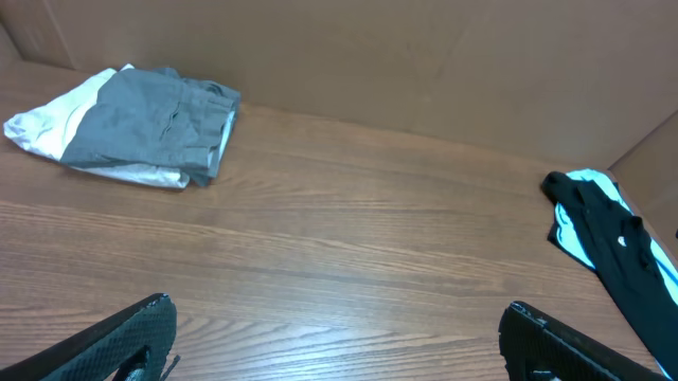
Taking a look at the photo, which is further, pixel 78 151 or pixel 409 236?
pixel 409 236

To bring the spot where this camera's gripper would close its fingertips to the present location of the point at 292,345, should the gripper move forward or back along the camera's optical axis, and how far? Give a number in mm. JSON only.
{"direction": "forward", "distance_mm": 420}

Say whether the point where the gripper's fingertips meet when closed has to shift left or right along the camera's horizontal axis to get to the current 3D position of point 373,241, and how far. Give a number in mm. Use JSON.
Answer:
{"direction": "right", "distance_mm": 65}

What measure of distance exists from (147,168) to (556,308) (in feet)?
2.692

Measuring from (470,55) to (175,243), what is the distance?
28.19 inches

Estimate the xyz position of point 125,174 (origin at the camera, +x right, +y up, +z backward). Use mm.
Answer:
(-379, 31, -601)

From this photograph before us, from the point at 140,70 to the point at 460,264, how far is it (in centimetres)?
77.0

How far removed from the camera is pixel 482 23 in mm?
707

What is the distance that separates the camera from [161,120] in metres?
0.665

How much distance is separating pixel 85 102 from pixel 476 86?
33.52 inches

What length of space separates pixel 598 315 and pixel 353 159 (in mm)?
607

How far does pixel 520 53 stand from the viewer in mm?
763

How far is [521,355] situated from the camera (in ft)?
0.278

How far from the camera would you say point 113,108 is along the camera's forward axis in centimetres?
63.9

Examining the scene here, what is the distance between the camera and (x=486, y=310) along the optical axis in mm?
637

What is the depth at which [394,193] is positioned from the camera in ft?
2.542

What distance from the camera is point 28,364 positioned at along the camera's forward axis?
57 mm

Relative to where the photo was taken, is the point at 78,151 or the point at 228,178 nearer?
the point at 78,151

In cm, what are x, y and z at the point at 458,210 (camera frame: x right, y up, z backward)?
(27.0, -4.2, -78.9)

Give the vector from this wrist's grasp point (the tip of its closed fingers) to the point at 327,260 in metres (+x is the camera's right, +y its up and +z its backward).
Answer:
(-0.022, -0.092, -0.528)

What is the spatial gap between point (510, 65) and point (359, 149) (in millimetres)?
396

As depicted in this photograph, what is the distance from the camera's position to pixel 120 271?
20.57 inches

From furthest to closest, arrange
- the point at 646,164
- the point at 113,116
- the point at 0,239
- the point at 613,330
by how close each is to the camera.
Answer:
the point at 646,164
the point at 613,330
the point at 113,116
the point at 0,239

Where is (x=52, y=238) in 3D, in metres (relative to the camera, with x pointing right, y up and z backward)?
(-0.449, -0.073, -0.529)

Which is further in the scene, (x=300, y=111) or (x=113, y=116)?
(x=300, y=111)

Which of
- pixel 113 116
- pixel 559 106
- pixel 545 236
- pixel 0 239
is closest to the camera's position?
pixel 0 239

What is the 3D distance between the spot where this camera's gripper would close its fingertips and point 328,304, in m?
0.501
